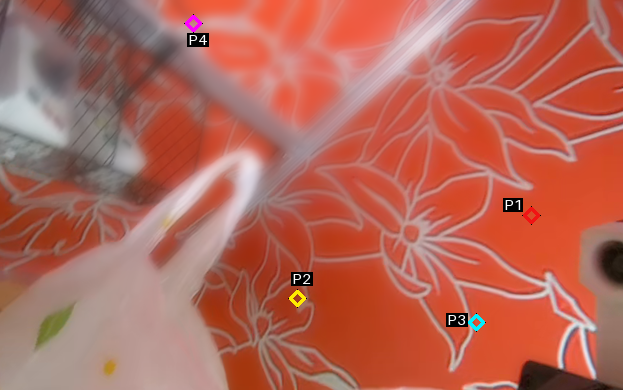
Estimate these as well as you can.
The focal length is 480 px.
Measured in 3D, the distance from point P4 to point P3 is 544 mm.
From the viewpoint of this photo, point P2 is 834 mm away.
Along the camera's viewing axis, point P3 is 720 mm out.
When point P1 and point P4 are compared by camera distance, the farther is point P1.
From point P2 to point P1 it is 381 mm.
